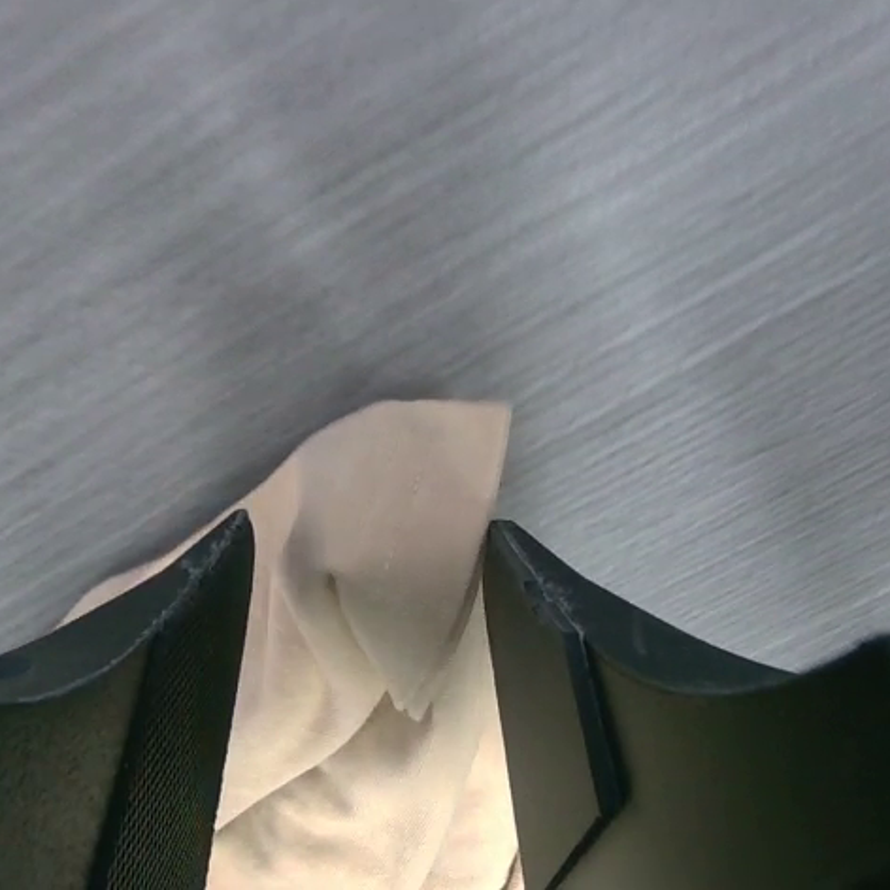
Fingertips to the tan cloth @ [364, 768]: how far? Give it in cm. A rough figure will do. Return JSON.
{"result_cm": 7}
